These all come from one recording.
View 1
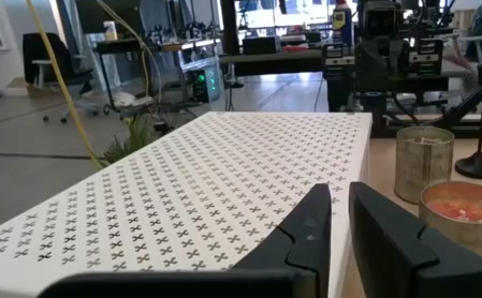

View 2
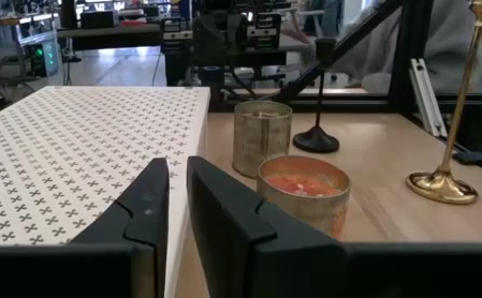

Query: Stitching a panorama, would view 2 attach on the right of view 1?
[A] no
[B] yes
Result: B
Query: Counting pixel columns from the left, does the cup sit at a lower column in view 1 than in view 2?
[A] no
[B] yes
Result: A
